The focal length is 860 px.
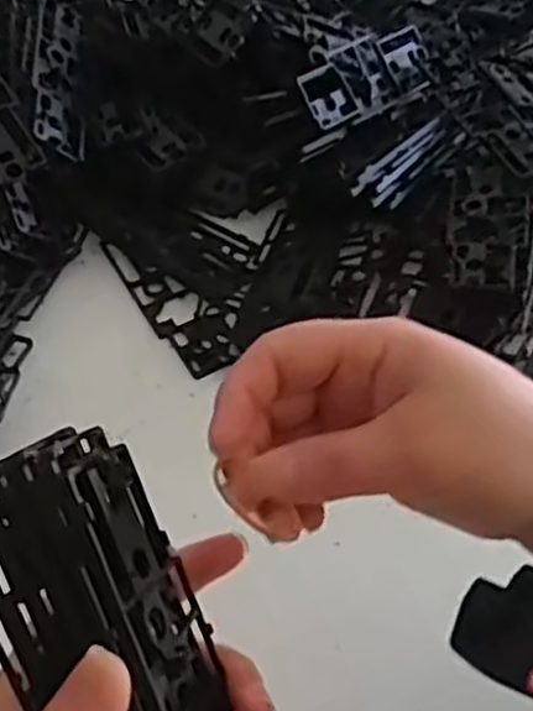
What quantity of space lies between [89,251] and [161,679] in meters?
0.34

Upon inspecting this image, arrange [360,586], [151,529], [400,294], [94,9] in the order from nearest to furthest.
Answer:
[151,529], [360,586], [400,294], [94,9]

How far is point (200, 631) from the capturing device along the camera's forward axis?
0.28 meters

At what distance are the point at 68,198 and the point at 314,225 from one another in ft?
0.50

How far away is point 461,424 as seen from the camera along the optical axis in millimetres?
249

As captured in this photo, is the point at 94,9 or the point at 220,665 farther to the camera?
the point at 94,9

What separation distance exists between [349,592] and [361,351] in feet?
0.60

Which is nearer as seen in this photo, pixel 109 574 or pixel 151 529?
pixel 109 574

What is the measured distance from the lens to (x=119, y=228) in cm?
54.2

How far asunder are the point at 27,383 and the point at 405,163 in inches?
9.93

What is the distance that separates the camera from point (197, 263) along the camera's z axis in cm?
50.9

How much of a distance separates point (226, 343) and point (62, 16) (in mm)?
248

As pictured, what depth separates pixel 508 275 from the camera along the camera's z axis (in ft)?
1.52

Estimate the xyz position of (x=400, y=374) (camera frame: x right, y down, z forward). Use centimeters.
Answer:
(4.1, 0.6, 26.2)

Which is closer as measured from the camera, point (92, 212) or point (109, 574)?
point (109, 574)

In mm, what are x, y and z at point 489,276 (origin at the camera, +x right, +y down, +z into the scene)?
(119, -42, 465)

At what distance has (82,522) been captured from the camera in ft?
0.77

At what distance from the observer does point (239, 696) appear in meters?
0.26

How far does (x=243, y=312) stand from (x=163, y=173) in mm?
105

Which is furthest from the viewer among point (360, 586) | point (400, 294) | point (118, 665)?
point (400, 294)

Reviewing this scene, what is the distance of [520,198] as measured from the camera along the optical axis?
50.9 cm

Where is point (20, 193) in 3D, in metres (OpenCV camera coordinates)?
(-0.141, -0.092, 0.500)

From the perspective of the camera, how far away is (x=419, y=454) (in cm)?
25.0
